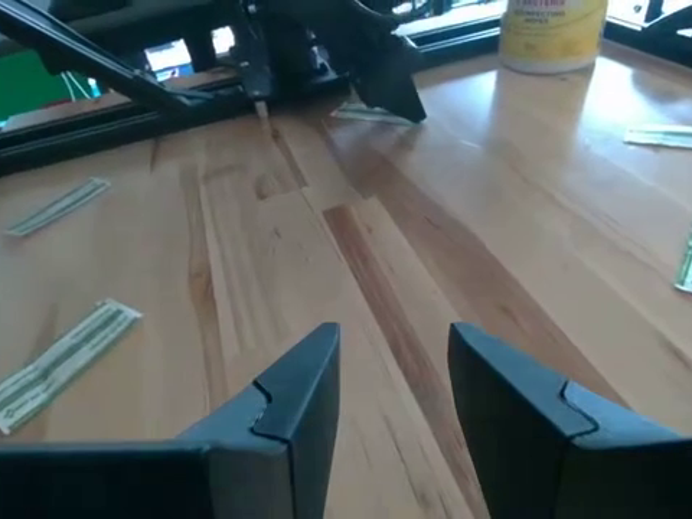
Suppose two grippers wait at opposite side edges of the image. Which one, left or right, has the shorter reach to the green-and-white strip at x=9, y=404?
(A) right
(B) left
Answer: B
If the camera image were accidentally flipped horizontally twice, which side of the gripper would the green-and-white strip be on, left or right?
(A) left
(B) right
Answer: A
